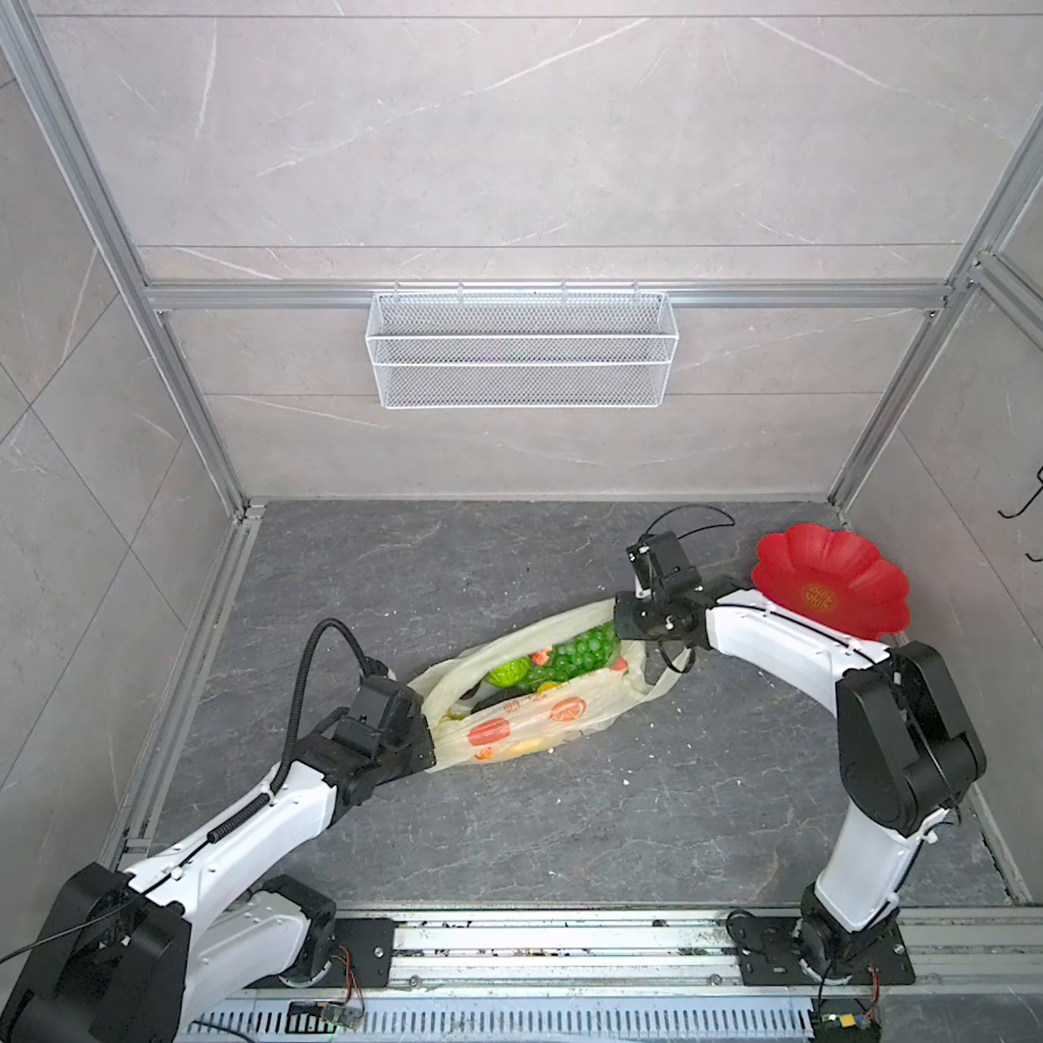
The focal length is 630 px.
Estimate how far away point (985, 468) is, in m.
0.918
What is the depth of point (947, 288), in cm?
93.2
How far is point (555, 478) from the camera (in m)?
1.232
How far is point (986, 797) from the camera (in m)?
0.919
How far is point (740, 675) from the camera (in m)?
0.995
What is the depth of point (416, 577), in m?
1.114
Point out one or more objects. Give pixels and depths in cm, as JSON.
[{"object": "white wire mesh basket", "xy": [445, 358], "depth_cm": 90.1}]
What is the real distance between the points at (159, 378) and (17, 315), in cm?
28.3
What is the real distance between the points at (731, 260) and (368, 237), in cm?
51.9
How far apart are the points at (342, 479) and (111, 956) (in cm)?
89.1
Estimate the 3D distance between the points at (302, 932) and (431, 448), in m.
0.789
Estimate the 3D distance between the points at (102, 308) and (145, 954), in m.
0.831
